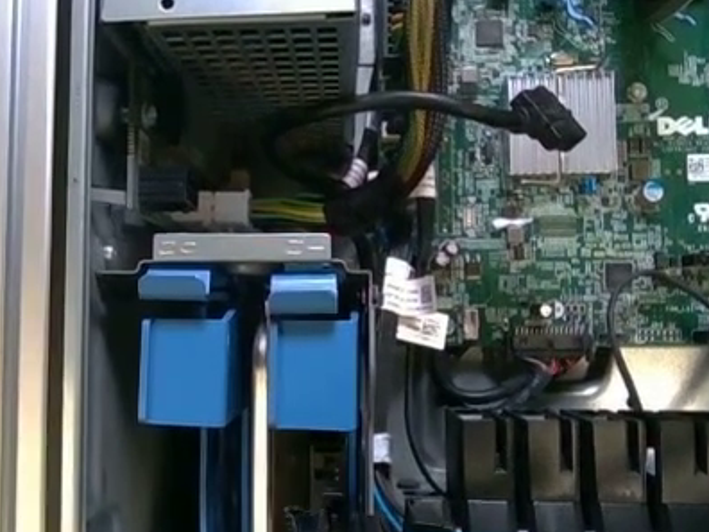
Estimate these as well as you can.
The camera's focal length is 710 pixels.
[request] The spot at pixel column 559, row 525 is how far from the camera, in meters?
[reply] Approximately 0.227 m.
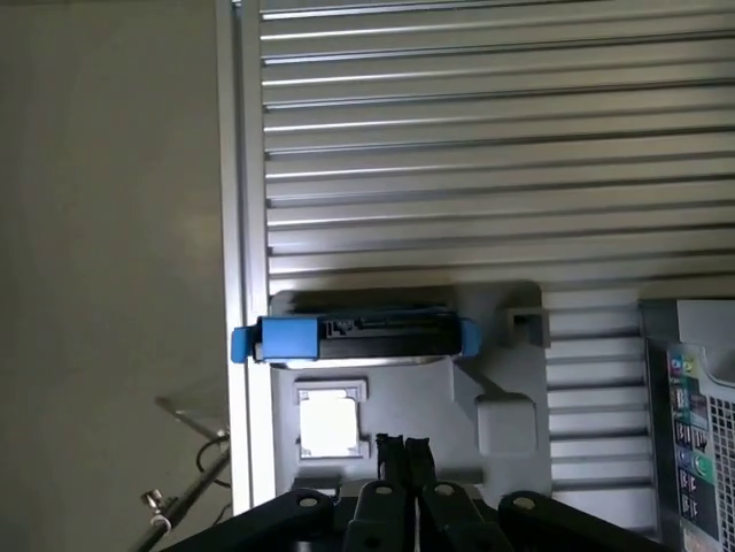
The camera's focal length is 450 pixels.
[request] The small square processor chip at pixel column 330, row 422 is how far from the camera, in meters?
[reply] Approximately 0.343 m.
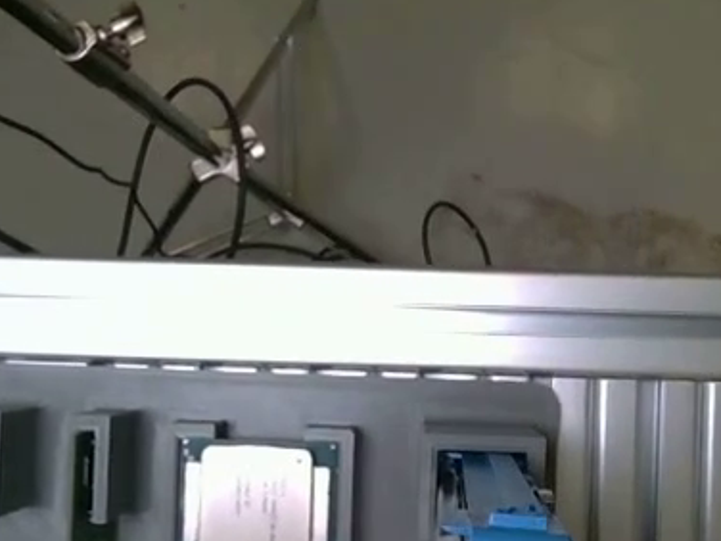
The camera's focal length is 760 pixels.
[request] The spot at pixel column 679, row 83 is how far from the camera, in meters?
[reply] Approximately 1.107 m.
